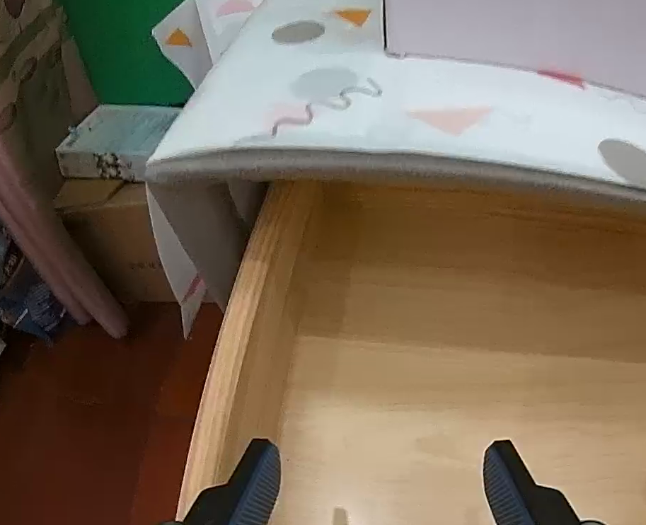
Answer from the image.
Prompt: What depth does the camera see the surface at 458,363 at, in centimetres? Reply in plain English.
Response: The z-distance from the camera to the surface at 458,363 is 23.6 centimetres.

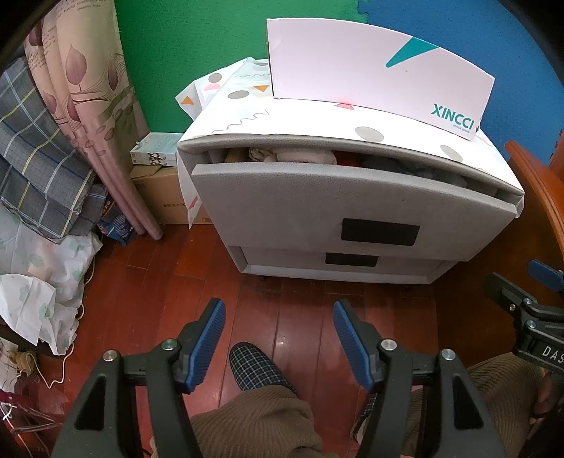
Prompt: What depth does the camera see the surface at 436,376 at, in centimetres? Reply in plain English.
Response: The z-distance from the camera to the surface at 436,376 is 5.3 centimetres.

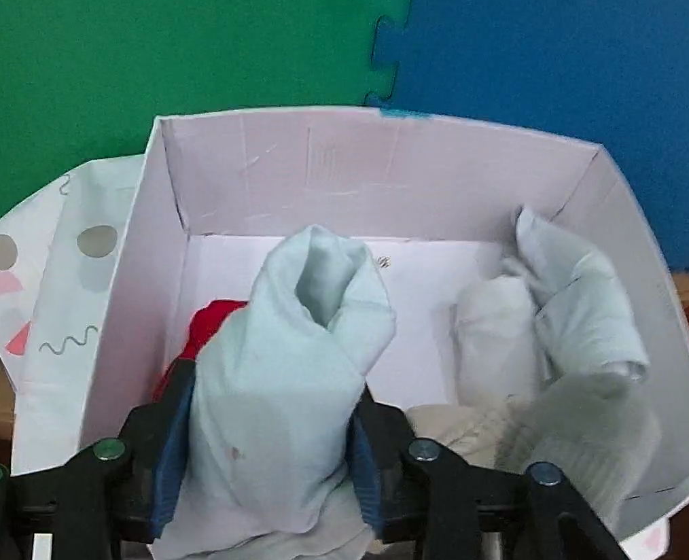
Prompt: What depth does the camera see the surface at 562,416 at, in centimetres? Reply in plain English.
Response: The z-distance from the camera to the surface at 562,416 is 13.9 centimetres.

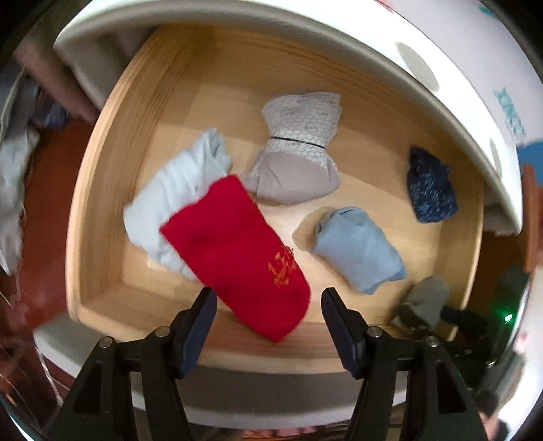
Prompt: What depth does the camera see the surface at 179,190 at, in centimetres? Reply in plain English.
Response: The z-distance from the camera to the surface at 179,190 is 14.0 centimetres.

